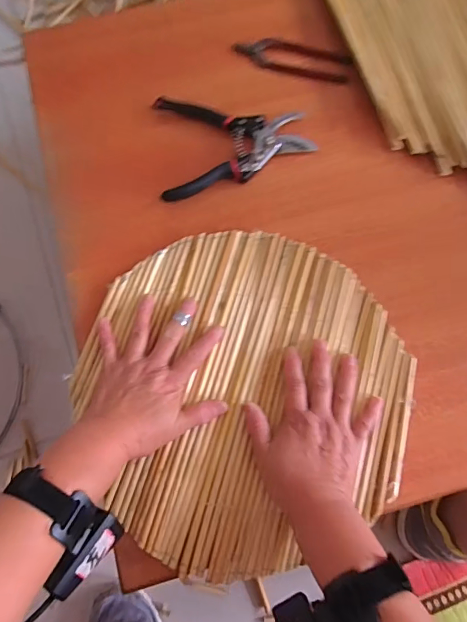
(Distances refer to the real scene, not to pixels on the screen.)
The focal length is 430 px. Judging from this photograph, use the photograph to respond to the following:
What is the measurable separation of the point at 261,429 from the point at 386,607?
17.0 centimetres

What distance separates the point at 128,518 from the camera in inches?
16.27

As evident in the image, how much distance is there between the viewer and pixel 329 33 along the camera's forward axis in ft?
1.847

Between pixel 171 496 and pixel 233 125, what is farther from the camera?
pixel 233 125

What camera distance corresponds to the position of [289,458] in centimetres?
39.3

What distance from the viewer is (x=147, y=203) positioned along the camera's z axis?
0.513 m

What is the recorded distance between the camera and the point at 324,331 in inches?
18.17

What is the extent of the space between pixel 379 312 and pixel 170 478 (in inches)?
11.01

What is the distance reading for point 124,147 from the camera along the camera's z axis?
20.82 inches

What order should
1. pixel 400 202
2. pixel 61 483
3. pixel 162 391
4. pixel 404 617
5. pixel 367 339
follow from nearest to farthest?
pixel 404 617, pixel 61 483, pixel 162 391, pixel 367 339, pixel 400 202

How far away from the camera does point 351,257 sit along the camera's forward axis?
504 mm

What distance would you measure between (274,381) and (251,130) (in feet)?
1.009

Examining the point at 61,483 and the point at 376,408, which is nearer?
the point at 61,483

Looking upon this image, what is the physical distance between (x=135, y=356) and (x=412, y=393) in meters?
0.290

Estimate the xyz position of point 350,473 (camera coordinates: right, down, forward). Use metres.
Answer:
(0.110, 0.152, 0.400)

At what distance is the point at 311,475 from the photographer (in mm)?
380

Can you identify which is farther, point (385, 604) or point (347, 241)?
point (347, 241)

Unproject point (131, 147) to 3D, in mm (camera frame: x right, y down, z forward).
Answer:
(-127, -203, 530)

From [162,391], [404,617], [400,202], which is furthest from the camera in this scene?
[400,202]

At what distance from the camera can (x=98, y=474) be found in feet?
1.163

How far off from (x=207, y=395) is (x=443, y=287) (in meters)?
0.301

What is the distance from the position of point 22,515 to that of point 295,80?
0.564 meters

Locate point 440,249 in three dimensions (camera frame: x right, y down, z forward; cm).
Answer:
(24.3, -7.2, 50.3)
